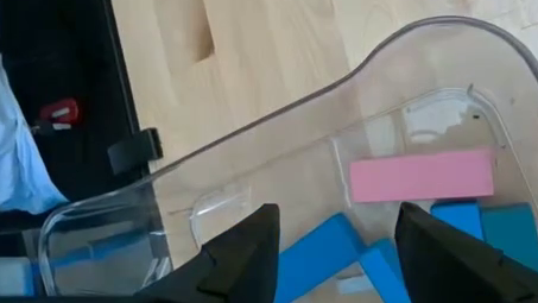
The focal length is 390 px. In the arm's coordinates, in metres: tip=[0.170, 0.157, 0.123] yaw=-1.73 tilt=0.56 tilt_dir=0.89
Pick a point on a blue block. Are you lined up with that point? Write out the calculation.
Blue block: at (323, 253)
Where the gripper would land: (427, 168)
Offset right in the picture ≈ -0.060 m
Offset up in the picture ≈ -0.056 m
Picture right, in the arm's axes = (cos(yaw), sin(yaw)) = (cos(-1.73), sin(-1.73)) = (-0.159, -0.987)
Picture up, in the arm's axes = (-sin(yaw), cos(yaw)) = (0.987, -0.159)
Move = offset right × picture right + offset up × picture up = -0.060 × (-0.159, -0.987) + (-0.056) × (0.987, -0.159) = (-0.046, 0.068) m
Target = tip + move = (0.170, 0.157) + (-0.046, 0.068) = (0.124, 0.225) m
Distance to move = √((-0.046)² + 0.068²) = 0.082 m
Lined up (within 0.02 m)? 0.082 ≥ 0.02, so no
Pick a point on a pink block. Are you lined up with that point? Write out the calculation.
Pink block: at (444, 176)
Where the gripper would land: (427, 168)
Offset right in the picture ≈ 0.009 m
Offset up in the picture ≈ -0.004 m
Picture right, in the arm's axes = (cos(yaw), sin(yaw)) = (cos(-1.73), sin(-1.73)) = (-0.159, -0.987)
Picture up, in the arm's axes = (-sin(yaw), cos(yaw)) = (0.987, -0.159)
Move = offset right × picture right + offset up × picture up = 0.009 × (-0.159, -0.987) + (-0.004) × (0.987, -0.159) = (-0.005, -0.008) m
Target = tip + move = (0.170, 0.157) + (-0.005, -0.008) = (0.165, 0.149) m
Distance to move = √((-0.005)² + (-0.008)²) = 0.009 m
Lined up (within 0.02 m)? 0.009 < 0.02, so yes
